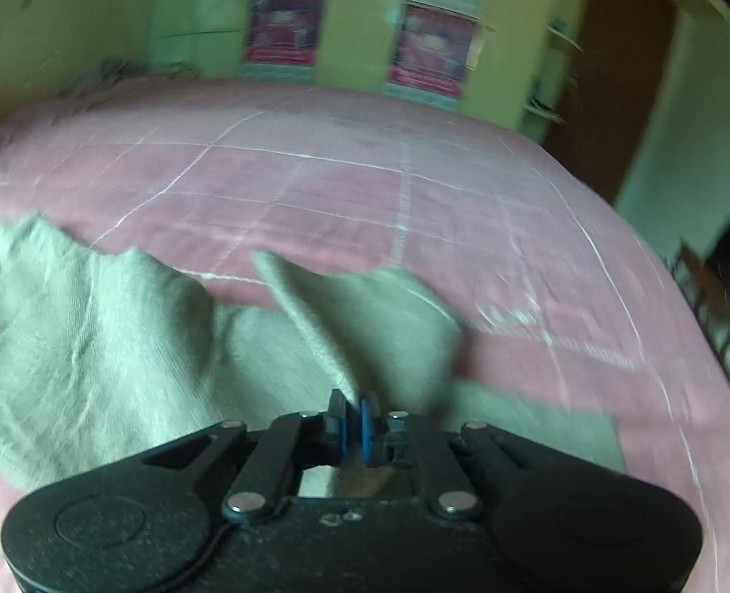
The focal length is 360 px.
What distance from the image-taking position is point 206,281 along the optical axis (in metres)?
0.268

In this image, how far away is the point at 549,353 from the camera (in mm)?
277

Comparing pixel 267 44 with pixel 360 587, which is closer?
pixel 360 587

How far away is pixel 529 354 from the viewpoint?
10.67 inches

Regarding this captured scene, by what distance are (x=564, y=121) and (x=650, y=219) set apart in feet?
3.258

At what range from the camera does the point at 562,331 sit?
306 millimetres

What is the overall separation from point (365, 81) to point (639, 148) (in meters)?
2.245

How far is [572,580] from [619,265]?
537 mm

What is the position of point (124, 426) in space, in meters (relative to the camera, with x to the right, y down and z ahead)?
(-0.138, 0.073, 0.164)

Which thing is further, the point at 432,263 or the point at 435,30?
the point at 435,30

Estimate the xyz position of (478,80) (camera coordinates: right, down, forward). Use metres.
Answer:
(0.601, -1.153, 1.595)

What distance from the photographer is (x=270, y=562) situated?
0.041 meters

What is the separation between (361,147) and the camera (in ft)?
1.855

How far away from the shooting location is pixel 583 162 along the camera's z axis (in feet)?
7.429

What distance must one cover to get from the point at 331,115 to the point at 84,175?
511 mm

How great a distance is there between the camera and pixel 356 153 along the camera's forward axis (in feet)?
1.765

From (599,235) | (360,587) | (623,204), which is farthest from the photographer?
(623,204)

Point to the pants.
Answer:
(363, 324)
